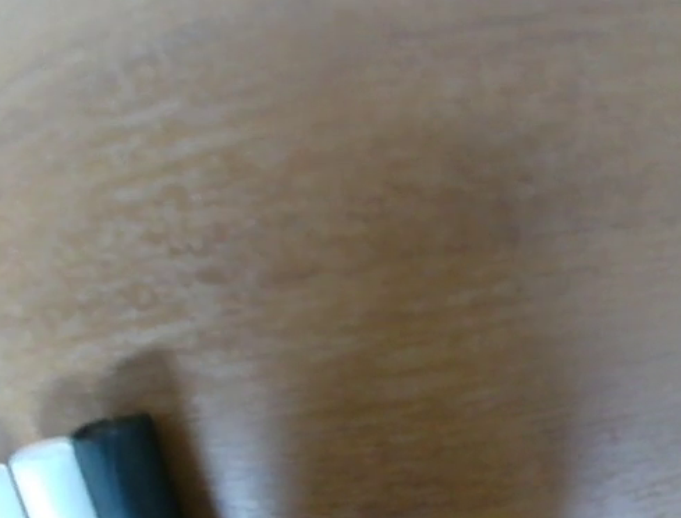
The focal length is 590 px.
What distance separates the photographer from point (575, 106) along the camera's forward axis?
0.268 ft

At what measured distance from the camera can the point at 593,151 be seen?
0.268 ft

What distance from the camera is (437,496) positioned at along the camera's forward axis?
0.289 feet

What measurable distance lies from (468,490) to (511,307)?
0.030 m

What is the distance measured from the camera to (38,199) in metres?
0.095

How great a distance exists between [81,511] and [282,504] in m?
0.036

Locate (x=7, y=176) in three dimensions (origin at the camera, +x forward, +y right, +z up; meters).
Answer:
(0.096, -0.063, 0.017)

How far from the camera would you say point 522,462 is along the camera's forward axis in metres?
0.086

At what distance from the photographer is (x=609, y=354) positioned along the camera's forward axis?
3.27 inches

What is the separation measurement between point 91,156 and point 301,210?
39mm

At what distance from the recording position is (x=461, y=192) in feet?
0.279

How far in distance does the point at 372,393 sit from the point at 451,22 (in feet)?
0.191

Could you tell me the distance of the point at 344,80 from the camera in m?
0.086

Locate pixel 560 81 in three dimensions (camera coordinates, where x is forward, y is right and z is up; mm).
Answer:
(82, 33, 28)

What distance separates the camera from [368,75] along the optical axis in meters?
0.086

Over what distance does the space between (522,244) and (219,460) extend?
60 mm

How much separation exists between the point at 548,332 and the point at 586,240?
15 millimetres

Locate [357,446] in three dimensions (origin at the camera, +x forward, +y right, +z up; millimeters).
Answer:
(89, 2, -29)
